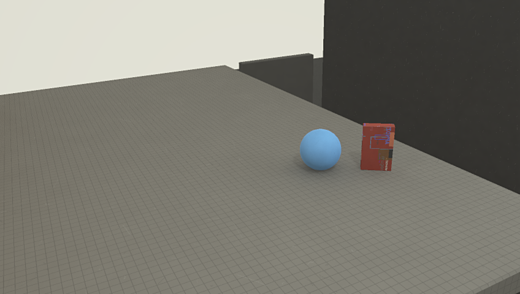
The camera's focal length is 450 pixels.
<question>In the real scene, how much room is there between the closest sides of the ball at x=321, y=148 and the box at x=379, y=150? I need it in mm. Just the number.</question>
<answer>28</answer>
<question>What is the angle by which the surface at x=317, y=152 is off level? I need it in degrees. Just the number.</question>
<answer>77</answer>
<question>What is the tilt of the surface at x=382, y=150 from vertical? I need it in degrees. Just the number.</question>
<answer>0</answer>
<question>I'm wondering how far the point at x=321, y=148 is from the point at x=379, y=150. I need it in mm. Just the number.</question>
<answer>83</answer>
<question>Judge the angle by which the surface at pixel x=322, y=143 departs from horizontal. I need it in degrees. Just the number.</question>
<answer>51</answer>
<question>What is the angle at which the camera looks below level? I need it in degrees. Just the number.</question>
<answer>22</answer>
